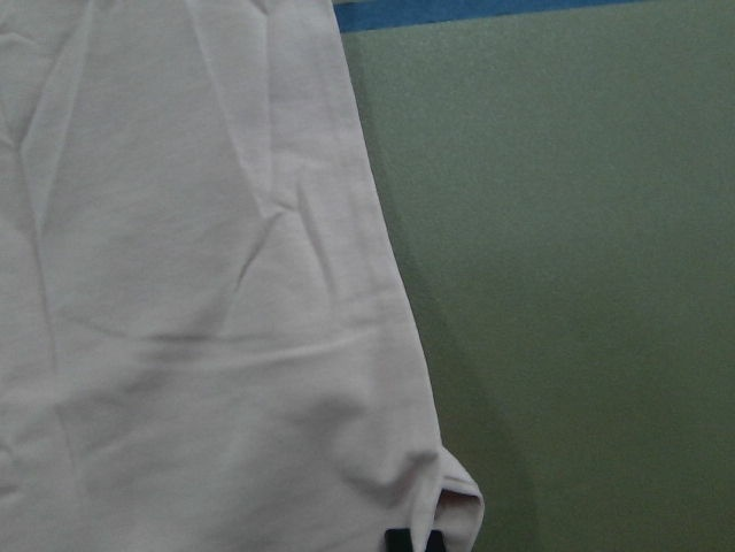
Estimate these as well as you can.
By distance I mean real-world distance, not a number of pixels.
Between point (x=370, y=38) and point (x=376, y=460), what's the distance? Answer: 0.133 m.
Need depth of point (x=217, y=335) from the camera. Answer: 0.165 m.
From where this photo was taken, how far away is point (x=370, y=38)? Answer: 0.173 m.
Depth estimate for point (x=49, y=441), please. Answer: 0.161 m.
